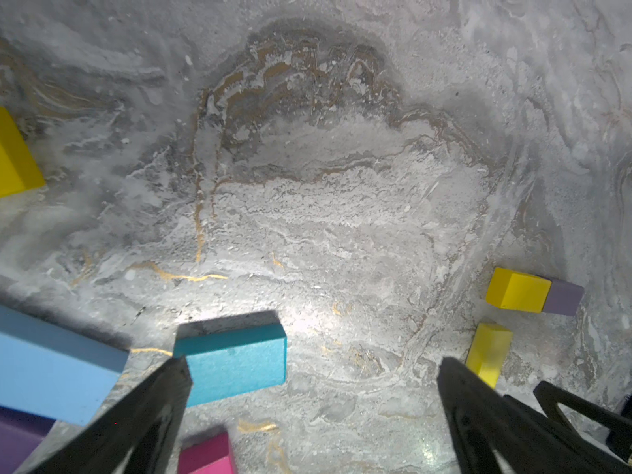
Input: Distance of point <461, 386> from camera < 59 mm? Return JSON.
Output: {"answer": false}
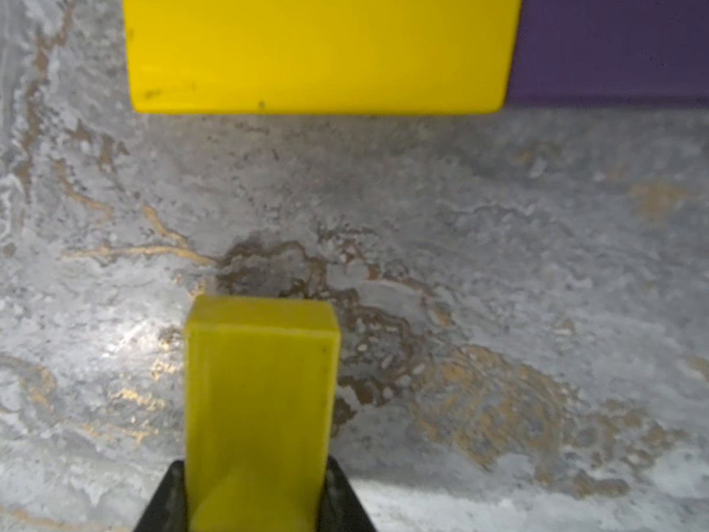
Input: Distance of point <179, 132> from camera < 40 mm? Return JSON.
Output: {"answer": false}
